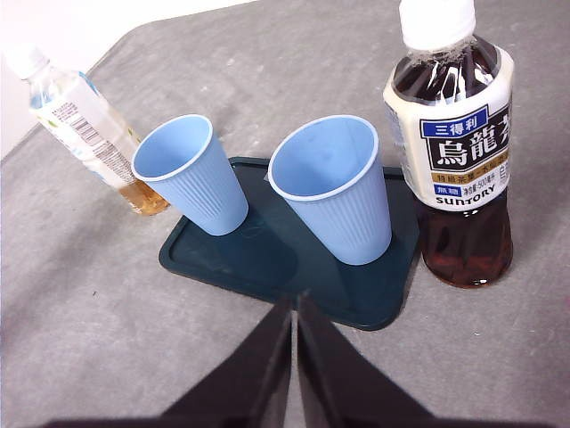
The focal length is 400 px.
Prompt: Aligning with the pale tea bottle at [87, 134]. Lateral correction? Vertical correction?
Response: 19.2 centimetres left / 0.4 centimetres up

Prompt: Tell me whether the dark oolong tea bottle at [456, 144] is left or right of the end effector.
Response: right

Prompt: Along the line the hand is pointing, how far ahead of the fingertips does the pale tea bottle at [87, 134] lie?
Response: 27.7 centimetres

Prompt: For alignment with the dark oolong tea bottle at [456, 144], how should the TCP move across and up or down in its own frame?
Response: 7.7 centimetres right / 3.3 centimetres up

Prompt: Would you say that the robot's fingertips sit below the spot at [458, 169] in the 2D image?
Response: yes

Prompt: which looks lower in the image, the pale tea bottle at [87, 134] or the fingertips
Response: the fingertips

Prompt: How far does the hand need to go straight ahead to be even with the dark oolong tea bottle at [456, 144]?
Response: 8.6 centimetres

